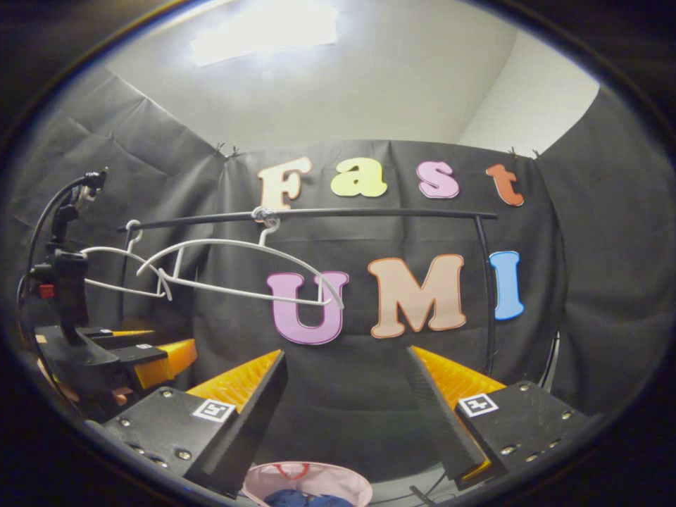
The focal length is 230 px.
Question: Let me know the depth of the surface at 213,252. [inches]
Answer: About 31.9in.

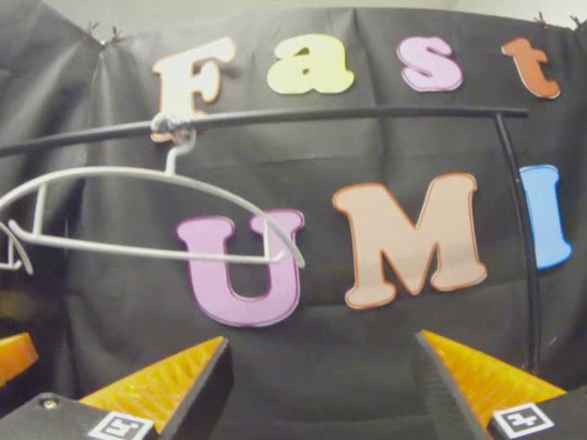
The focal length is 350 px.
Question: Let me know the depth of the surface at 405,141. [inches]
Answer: About 31.1in.

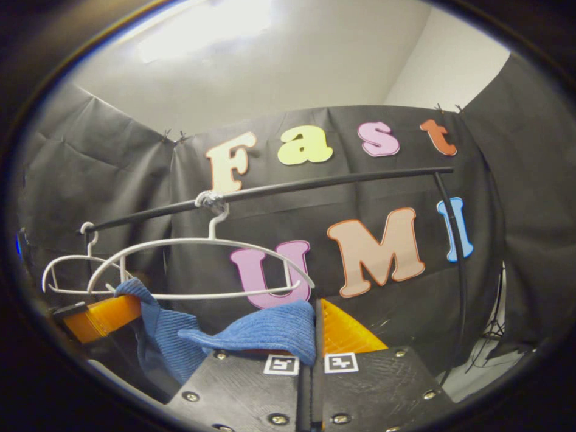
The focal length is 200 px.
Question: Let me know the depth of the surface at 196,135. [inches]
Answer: About 37.4in.

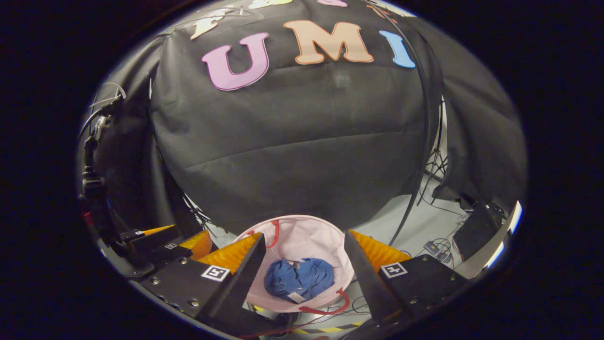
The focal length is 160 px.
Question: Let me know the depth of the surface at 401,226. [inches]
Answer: About 19.0in.

